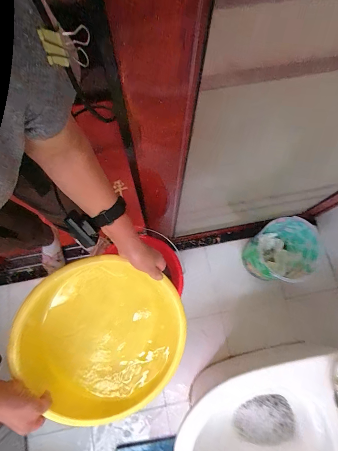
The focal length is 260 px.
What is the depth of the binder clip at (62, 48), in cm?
19.1
